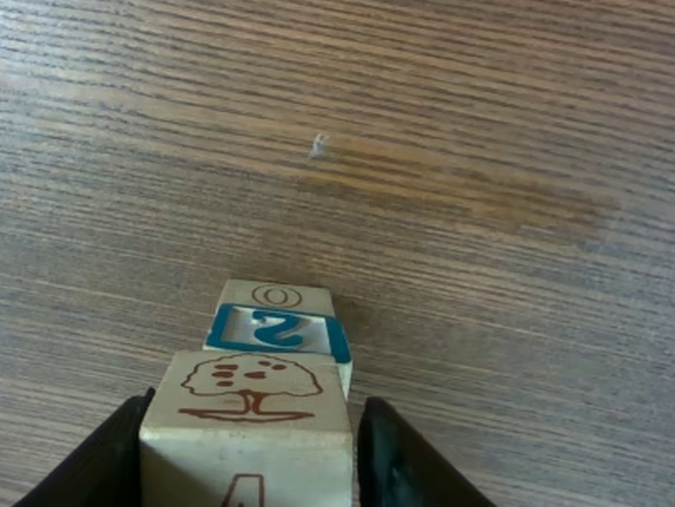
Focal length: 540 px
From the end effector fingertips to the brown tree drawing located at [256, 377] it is 0.9 centimeters.
